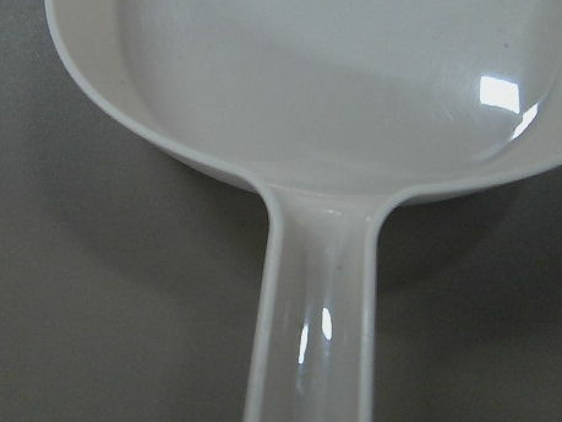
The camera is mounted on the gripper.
**Distance, the point at (x=22, y=360) to the point at (x=307, y=61), in cm? Number only.**
16.8

**How far is the point at (x=554, y=399) from where the picture was taken, in cm? Number only.**
21.8

**Say how far the point at (x=114, y=11) is from the point at (x=434, y=221). [cm] Number only.**
16.4

**In this picture, how far from the camera is the point at (x=399, y=275), in cm? Number only.**
22.6

**Quick one: depth of the point at (x=22, y=360), in cm? Number only.**
22.1

